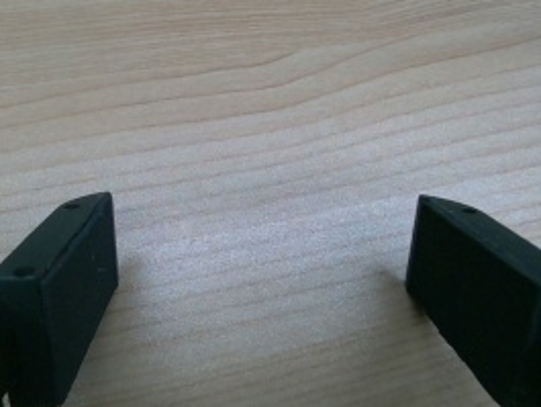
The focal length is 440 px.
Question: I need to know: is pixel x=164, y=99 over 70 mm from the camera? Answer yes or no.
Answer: Yes.

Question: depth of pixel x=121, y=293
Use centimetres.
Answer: Roughly 10.4 cm.

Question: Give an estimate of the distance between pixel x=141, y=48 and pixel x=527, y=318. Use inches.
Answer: Roughly 5.0 in.

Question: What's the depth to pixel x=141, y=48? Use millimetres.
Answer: Roughly 140 mm.

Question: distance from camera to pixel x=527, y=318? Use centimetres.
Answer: Roughly 6.8 cm.

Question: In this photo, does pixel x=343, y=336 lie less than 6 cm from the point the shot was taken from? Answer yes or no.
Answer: No.

